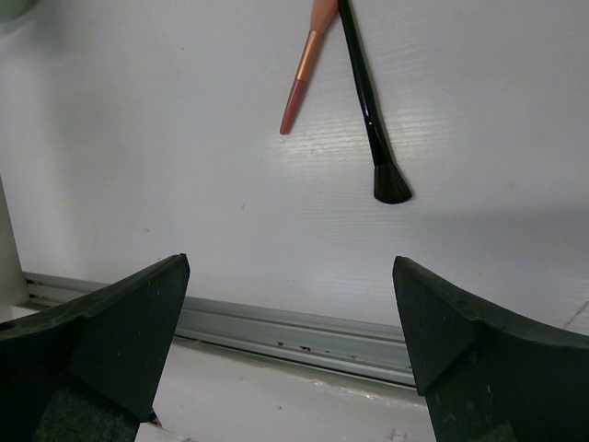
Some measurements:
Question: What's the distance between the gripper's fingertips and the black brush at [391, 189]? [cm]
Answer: 16.2

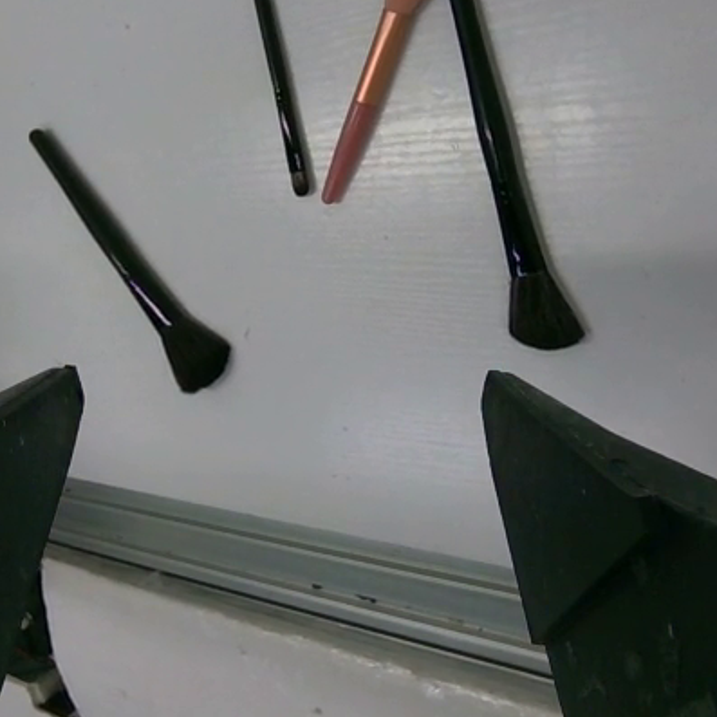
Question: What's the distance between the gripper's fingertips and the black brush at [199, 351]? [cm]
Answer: 24.7

